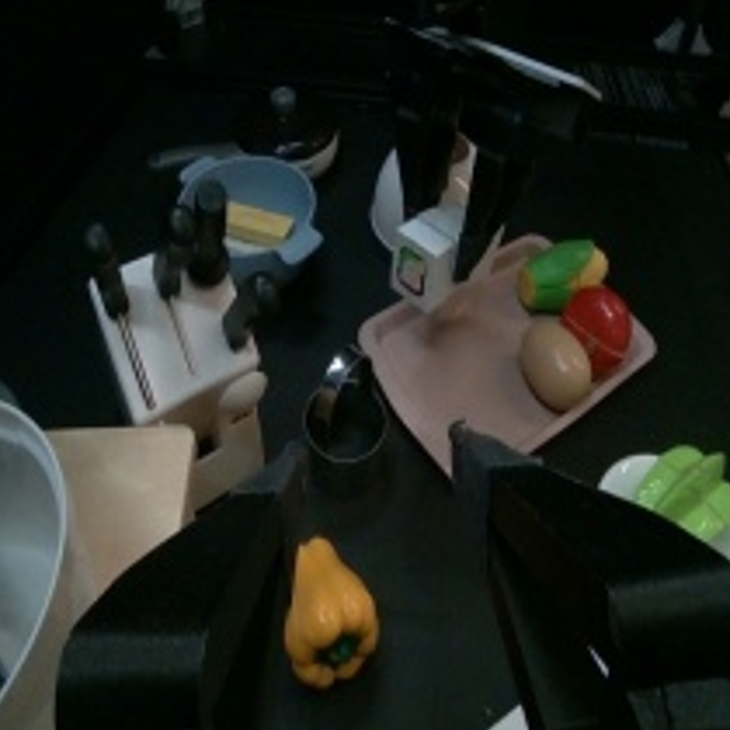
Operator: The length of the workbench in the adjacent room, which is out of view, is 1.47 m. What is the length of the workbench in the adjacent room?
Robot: The workbench in the adjacent room is 1.47 m long.
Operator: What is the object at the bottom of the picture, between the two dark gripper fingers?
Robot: It is an orange-yellow bell pepper, apparently a toy.
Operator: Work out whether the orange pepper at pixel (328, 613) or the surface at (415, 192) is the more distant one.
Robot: The surface at (415, 192)
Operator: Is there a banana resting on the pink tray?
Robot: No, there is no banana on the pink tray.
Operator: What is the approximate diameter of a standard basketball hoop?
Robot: About 46 centimetres (18 inches)
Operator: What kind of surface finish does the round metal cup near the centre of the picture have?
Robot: Smooth and shiny
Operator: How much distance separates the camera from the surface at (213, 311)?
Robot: 32.2 cm
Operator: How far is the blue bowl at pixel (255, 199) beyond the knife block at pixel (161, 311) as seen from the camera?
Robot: 24.9 cm
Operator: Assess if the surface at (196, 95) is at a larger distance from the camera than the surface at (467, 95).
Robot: Yes
